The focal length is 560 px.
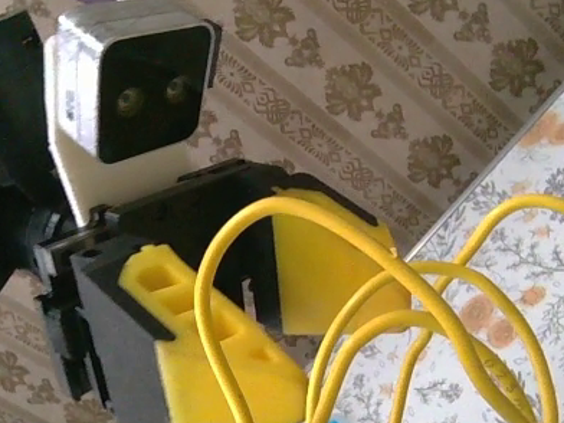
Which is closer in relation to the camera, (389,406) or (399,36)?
(389,406)

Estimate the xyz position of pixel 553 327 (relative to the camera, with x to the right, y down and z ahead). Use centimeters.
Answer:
(20.7, 8.9, 43.7)

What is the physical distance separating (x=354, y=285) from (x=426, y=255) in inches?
18.18

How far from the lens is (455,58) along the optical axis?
678mm

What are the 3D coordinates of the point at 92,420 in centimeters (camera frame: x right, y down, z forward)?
(-26.9, 29.7, 76.4)

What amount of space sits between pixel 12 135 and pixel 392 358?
1.474 feet

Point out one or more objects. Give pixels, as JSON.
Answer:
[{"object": "yellow cord", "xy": [206, 307]}]

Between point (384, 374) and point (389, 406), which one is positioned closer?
point (389, 406)

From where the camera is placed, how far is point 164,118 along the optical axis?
0.609ft

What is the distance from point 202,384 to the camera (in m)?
0.135

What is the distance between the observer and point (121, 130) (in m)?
0.175

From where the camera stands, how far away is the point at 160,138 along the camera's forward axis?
190 mm

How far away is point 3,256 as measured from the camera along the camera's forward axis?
0.264 m

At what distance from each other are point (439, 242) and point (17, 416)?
1.999 feet

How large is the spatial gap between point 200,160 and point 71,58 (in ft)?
1.673

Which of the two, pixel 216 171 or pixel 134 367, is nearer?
pixel 134 367

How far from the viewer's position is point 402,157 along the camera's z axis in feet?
2.321

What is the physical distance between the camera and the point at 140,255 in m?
0.161
